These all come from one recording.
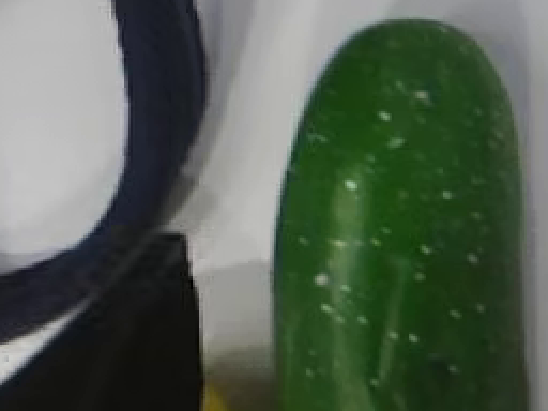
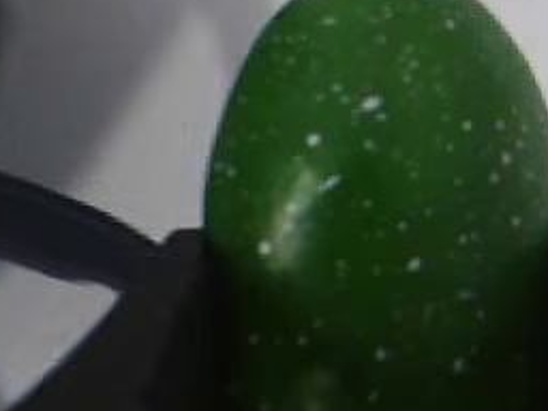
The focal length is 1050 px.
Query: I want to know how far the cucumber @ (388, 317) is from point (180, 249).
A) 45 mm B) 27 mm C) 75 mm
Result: B) 27 mm
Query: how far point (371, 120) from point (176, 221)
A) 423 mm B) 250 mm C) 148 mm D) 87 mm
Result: C) 148 mm
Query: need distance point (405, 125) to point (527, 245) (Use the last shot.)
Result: 18 mm
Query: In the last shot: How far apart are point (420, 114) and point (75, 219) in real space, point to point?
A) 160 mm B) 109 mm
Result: A) 160 mm
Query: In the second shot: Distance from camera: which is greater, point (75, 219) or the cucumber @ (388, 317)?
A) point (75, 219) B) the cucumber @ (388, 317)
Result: A) point (75, 219)
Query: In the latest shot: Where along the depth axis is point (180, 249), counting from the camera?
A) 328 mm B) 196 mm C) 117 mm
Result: C) 117 mm
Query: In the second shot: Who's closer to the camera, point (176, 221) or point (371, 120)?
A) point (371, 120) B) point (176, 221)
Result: A) point (371, 120)
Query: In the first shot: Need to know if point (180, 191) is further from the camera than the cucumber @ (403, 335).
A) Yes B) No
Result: A) Yes
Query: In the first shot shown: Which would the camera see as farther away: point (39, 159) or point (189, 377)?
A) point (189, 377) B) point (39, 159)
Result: B) point (39, 159)
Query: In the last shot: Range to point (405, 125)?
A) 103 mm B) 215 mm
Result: A) 103 mm
